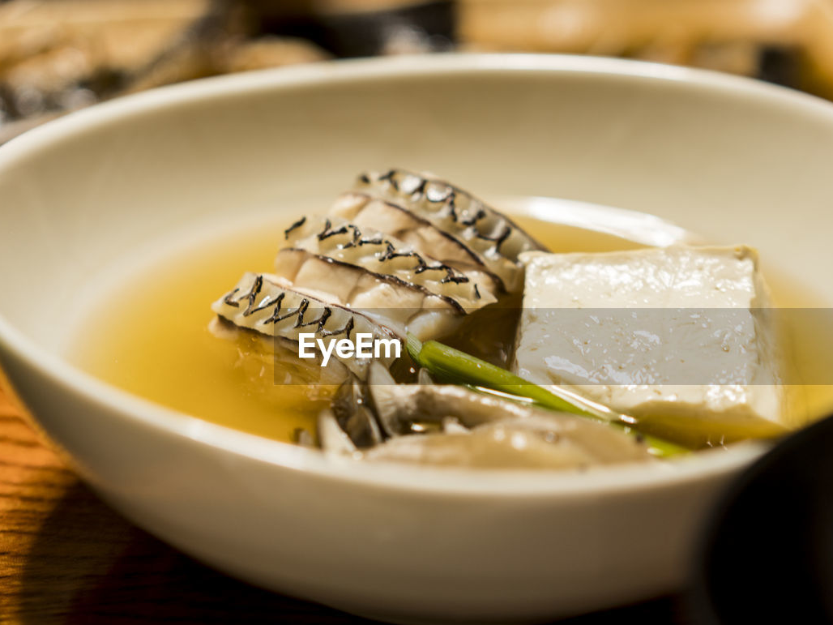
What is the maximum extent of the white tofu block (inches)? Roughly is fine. 2 in
